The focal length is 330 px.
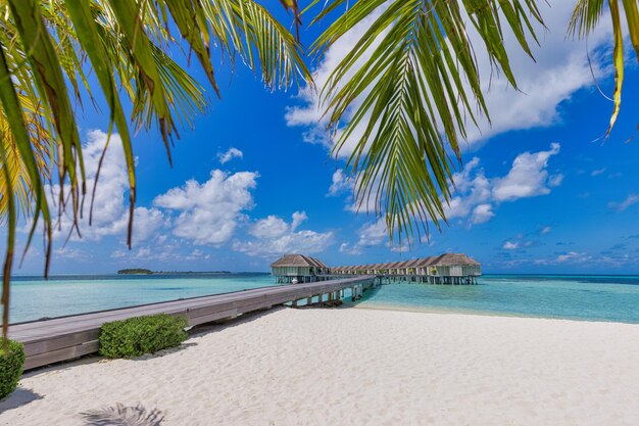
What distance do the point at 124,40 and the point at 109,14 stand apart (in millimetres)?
131

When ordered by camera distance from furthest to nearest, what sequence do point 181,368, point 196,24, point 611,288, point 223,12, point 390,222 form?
point 611,288 → point 181,368 → point 223,12 → point 390,222 → point 196,24

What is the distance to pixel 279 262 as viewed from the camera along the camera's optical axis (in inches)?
1912

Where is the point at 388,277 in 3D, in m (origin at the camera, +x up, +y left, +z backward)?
(-12.10, -12.97, -62.38)

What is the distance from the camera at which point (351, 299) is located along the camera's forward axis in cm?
2623

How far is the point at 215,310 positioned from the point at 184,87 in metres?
8.24

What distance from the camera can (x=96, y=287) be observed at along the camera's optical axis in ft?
167

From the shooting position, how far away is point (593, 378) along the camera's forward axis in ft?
19.7

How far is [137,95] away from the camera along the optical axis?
1.09 meters

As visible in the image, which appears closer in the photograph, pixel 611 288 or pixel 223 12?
pixel 223 12

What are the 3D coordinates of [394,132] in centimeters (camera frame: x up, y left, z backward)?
(46, -43, -190)

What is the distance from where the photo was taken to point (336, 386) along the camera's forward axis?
526 centimetres

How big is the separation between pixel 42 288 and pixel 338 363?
61.8m

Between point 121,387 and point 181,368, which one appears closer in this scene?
point 121,387

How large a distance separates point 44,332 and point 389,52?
23.8 feet

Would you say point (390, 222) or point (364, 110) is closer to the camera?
point (364, 110)

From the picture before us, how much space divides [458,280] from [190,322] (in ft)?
170

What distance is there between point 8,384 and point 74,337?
5.11ft

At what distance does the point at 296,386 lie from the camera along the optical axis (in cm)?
521

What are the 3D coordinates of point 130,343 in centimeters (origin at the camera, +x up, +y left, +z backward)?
(-242, 351, -614)

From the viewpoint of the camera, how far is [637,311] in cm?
2302

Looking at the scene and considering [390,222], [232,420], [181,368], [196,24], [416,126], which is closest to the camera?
[196,24]

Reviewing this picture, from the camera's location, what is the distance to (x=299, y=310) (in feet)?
48.1
